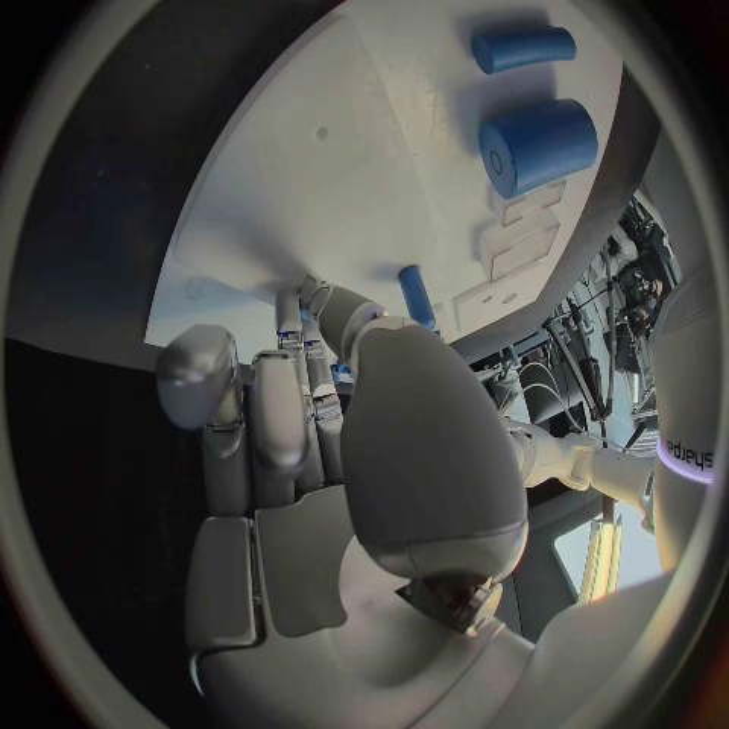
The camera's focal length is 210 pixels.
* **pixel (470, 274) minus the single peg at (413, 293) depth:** 5.1 cm.
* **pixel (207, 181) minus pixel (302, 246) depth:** -4.7 cm.
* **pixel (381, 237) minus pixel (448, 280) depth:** -6.2 cm.
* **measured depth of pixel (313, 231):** 10.2 cm.
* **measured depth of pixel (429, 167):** 8.6 cm.
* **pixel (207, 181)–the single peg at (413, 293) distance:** 12.7 cm.
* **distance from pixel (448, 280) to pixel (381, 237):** 9.6 cm.
